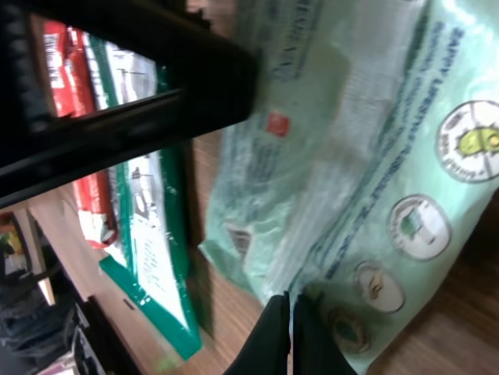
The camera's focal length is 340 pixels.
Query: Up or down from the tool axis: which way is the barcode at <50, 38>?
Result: up
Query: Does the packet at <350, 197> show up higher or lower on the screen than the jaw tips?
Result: higher
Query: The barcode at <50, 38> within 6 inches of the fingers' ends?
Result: no
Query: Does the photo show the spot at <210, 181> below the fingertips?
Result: no
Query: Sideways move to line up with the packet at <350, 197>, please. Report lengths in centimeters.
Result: 1.4 centimeters to the right
